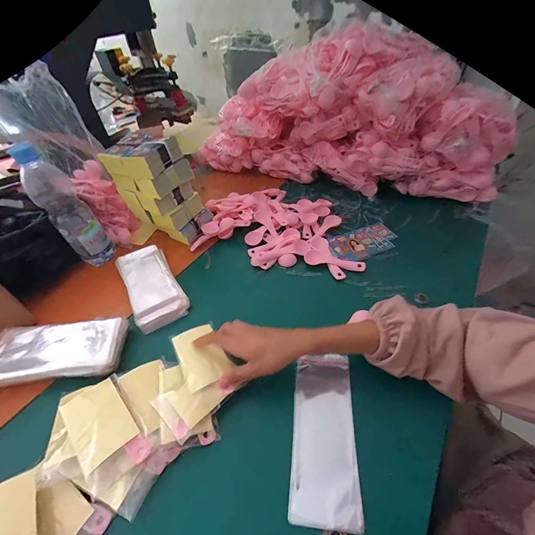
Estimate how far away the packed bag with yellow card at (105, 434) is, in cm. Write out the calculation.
Opposite edges: (60, 405), (123, 500)
Actual size across the line of sight ≈ 13.6 cm
Size in the image = √((123 − 60)² + (500 − 405)²) = 114 px
Focal length ≈ 270 px
Distance from the camera = focal length × actual size / size in the image = 270 × 13.6 / 114 = 32.2 cm
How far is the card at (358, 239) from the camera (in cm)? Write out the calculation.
Opposite edges: (333, 254), (395, 233)
Actual size across the line of sight ≈ 13.5 cm
Size in the image = √((395 − 333)² + (254 − 233)²) = 65 px
Distance from the camera = focal length × actual size / size in the image = 270 × 13.5 / 65 = 56.1 cm
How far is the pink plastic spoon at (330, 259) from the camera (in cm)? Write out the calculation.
Opposite edges: (303, 255), (365, 264)
Actual size across the line of sight ≈ 12.2 cm
Size in the image = √((365 − 303)² + (264 − 255)²) = 63 px
Distance from the camera = focal length × actual size / size in the image = 270 × 12.2 / 63 = 52.3 cm
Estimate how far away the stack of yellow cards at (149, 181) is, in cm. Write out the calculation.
Opposite edges: (130, 133), (193, 243)
Actual size across the line of sight ≈ 27.1 cm
Size in the image = √((193 − 130)² + (243 − 133)²) = 127 px
Distance from the camera = focal length × actual size / size in the image = 270 × 27.1 / 127 = 57.6 cm
